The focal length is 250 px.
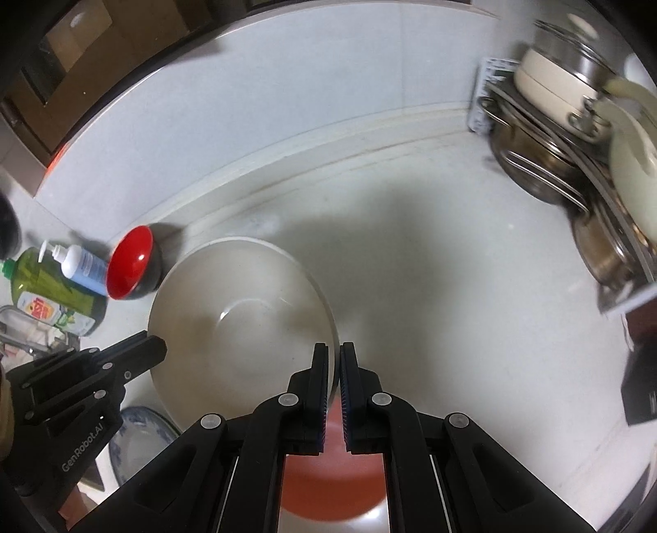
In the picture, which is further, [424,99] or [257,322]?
[424,99]

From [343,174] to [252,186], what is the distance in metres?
0.137

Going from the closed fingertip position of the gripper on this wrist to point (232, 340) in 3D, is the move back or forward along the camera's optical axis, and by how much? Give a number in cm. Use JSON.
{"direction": "forward", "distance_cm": 3.4}

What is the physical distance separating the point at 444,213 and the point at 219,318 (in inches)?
11.30

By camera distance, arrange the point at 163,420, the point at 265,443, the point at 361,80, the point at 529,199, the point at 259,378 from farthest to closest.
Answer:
the point at 529,199 > the point at 361,80 > the point at 163,420 > the point at 259,378 > the point at 265,443

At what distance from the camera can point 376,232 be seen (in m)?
0.303

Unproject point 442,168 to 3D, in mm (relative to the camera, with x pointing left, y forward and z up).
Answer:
(-166, 329, 172)

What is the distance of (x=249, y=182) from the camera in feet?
1.118

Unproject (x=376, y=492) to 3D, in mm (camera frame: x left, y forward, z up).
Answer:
(-44, 187, -213)

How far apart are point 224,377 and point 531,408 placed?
1.017 feet

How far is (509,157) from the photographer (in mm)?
239

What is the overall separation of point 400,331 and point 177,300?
20.9 centimetres

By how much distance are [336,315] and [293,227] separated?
0.132 meters

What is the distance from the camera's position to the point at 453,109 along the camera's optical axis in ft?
1.043

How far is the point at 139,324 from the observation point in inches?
12.19

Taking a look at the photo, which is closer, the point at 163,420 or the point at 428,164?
the point at 163,420

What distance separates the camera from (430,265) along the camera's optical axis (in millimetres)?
276

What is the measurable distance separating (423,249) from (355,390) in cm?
23.6

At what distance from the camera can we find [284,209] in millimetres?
339

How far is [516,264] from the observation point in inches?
10.18

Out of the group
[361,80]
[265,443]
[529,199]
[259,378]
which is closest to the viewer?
[265,443]

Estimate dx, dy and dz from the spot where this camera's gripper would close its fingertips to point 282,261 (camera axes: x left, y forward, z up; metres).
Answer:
(0.028, 0.004, 0.047)

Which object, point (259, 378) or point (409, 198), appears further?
point (409, 198)

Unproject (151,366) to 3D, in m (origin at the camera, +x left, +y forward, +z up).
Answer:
(0.109, 0.118, -0.051)

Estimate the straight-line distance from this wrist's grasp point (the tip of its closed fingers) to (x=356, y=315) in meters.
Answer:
0.142

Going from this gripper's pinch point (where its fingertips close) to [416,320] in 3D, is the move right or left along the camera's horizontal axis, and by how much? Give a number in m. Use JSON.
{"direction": "right", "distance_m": 0.088}

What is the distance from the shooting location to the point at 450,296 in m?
0.260
